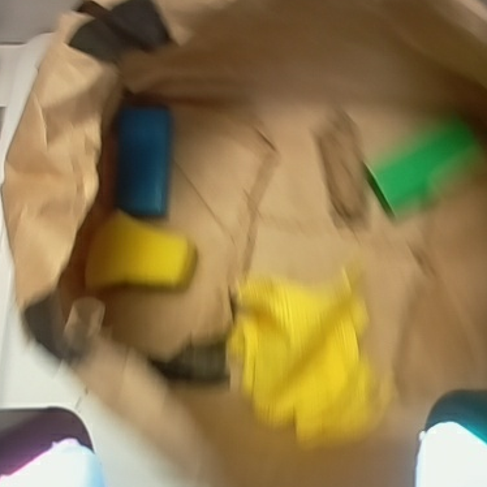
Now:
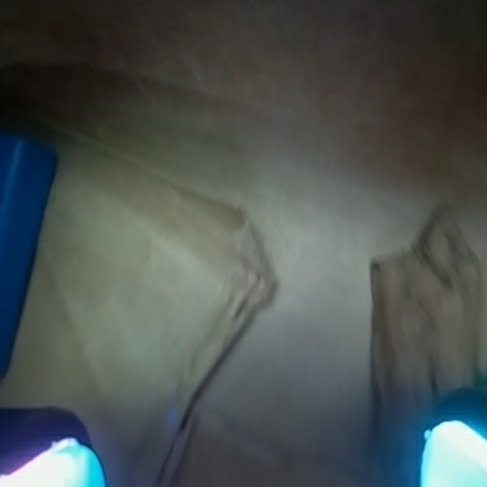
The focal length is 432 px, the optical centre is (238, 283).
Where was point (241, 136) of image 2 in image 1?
[251, 91]
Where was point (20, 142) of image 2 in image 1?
[161, 109]
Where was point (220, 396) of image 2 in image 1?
[264, 201]
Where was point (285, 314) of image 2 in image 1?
[284, 161]
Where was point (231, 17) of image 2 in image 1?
[242, 44]
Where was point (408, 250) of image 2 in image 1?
[329, 124]
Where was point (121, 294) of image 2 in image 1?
[212, 168]
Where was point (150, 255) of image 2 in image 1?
[222, 149]
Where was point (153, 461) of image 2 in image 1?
[240, 236]
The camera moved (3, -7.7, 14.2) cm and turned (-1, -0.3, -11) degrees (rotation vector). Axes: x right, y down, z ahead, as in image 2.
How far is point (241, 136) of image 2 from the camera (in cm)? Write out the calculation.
In image 1: (251, 91)
Lens distortion: small
With the camera's turn undone = (251, 91) rotated by (1, 0.3, 11) degrees = (291, 88)
Shift in x = 291 - 241 = 50 px
Pixels from centre = 291 - 238 = 53 px
Depth = (focal length * move right - pixels from centre * move ahead) / shift = (432 * 3 - 53 * 14.2) / 50 = (1296 - 752.6) / 50 = 543.4 / 50 = 10.9 cm
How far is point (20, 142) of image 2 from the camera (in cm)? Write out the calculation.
In image 1: (161, 109)
Lens distortion: too large to triangulate
Depth ≈ 10.1 cm
